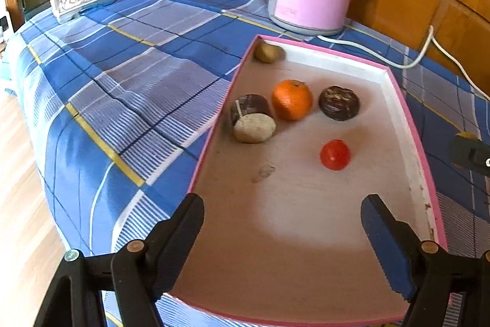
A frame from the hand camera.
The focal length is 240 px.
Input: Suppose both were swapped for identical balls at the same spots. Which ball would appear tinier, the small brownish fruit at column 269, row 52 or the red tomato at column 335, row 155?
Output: The small brownish fruit.
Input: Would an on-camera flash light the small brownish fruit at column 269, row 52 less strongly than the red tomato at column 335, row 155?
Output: Yes.
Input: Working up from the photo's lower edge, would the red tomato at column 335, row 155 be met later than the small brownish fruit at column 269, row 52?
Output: No.
